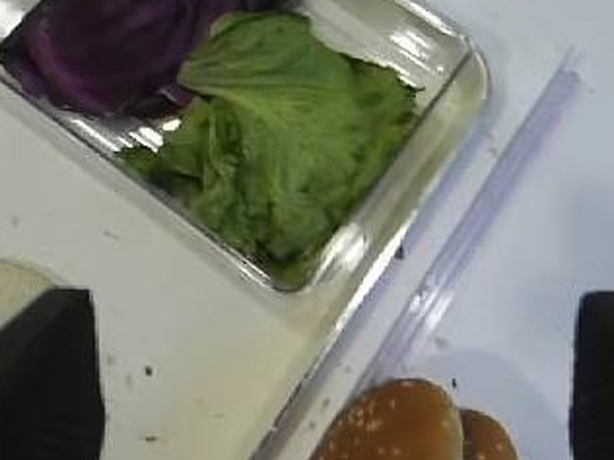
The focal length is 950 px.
**Is the lettuce at (286, 131)'s width bigger than 20 centimetres?**
no

**How far away does the lettuce at (286, 131) sit from the point where this was shot, in centimeters?**
40.2 centimetres

